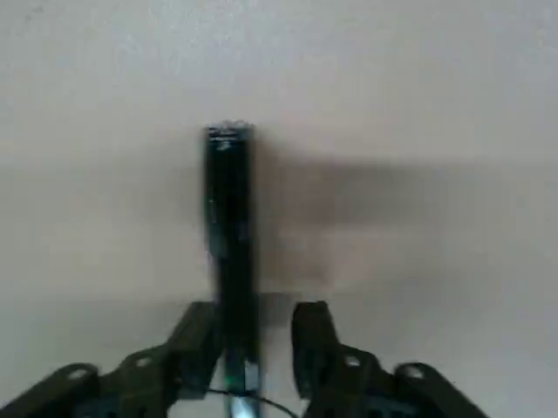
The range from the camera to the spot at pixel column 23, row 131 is 0.156 metres.
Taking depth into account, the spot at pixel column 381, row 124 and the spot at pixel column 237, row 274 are 0.094 metres apart.
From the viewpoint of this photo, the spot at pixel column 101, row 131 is 0.155 metres away.
